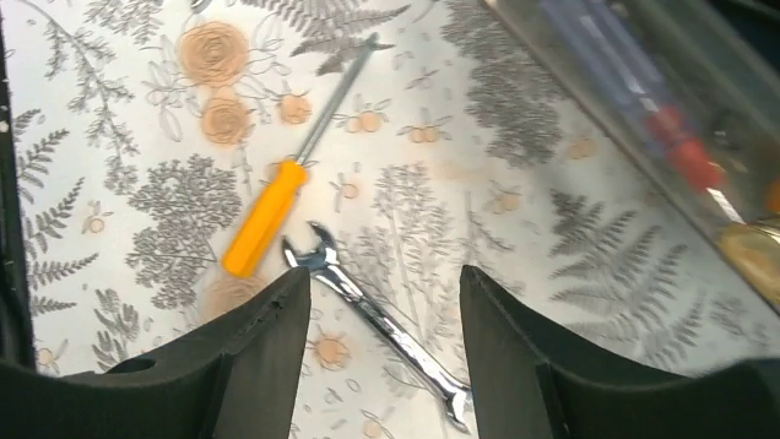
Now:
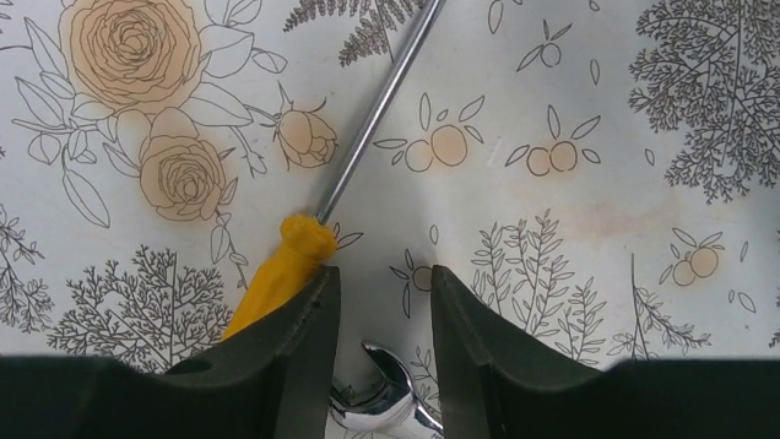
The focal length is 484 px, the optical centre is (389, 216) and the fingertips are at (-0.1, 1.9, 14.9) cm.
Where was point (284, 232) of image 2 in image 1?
[282, 170]
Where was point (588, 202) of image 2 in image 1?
[443, 160]
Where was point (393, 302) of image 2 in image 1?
[330, 202]
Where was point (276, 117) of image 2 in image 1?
[280, 96]
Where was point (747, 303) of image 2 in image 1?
[535, 229]
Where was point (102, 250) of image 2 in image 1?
[172, 153]
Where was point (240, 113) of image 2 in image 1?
[262, 92]
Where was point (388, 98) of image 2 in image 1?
[339, 94]
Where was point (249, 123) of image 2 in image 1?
[266, 97]
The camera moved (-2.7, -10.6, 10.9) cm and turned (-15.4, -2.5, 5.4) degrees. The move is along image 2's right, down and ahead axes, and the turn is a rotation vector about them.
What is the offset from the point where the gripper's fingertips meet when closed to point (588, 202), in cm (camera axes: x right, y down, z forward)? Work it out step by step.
In image 1: (443, 160)
Lens distortion: small
Without the rotation = (443, 160) rotated by (15.4, 2.5, -5.4) degrees = (457, 13)
Disparity in y = 13 - 202 = -189 px
Pixels from centre = 13 - 216 = -203 px
Depth = (focal length * move down - pixels from centre * move ahead) / disparity = (484 * (-10.6) - (-203) * 10.9) / (-189) = (-5130.4 - (-2212.7)) / (-189) = -2917.7 / (-189) = 15.4 cm
Right of the camera = (x - centre x) * depth / focal length = (588 - 389) * 15.4 / 484 = 6.3 cm
Down from the camera = (y - centre y) * depth / focal length = (202 - 216) * 15.4 / 484 = -0.4 cm
Offset = (right, down, depth) - fingertips = (6.3, -0.4, 15.4) - (-0.1, 1.9, 14.9) = (6.4, -2.3, 0.5) cm
If I closed now, would that point be between the fingertips? no
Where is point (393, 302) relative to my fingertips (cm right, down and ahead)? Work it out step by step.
In image 1: (330, 202)
Lens distortion: small
Without the rotation = (330, 202) rotated by (15.4, 2.5, -5.4) degrees = (342, 73)
Disparity in y = 73 - 302 = -229 px
Pixels from centre = 73 - 216 = -143 px
Depth = (focal length * move down - pixels from centre * move ahead) / disparity = (484 * (-10.6) - (-143) * 10.9) / (-229) = (-5130.4 - (-1558.7)) / (-229) = -3571.7 / (-229) = 15.6 cm
Right of the camera = (x - centre x) * depth / focal length = (393 - 389) * 15.6 / 484 = 0.1 cm
Down from the camera = (y - centre y) * depth / focal length = (302 - 216) * 15.6 / 484 = 2.8 cm
Offset = (right, down, depth) - fingertips = (0.1, 2.8, 15.6) - (-0.1, 1.9, 14.9) = (0.2, 0.9, 0.7) cm
If I closed now, would that point be between the fingertips? maybe
